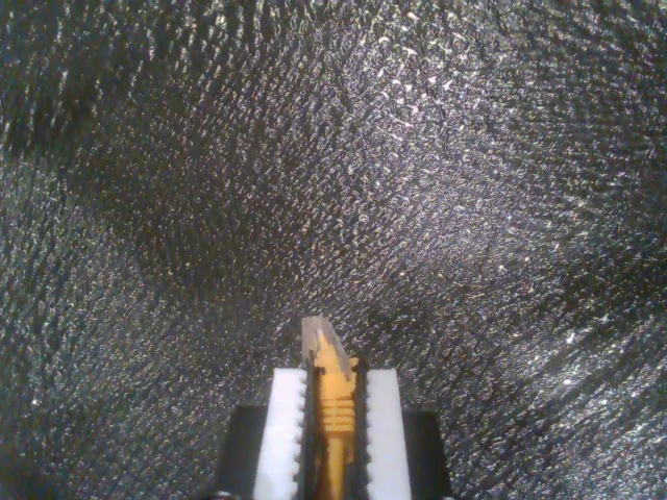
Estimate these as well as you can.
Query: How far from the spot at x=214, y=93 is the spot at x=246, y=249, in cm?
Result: 9.4
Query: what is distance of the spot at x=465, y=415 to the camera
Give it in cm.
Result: 30.9
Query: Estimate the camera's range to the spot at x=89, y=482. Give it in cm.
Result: 34.8
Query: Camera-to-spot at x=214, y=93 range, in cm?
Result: 36.6
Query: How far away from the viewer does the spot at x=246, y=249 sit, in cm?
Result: 34.9
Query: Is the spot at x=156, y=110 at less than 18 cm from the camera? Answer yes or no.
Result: no
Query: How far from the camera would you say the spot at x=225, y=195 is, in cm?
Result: 35.7
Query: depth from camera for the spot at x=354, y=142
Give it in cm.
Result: 34.6
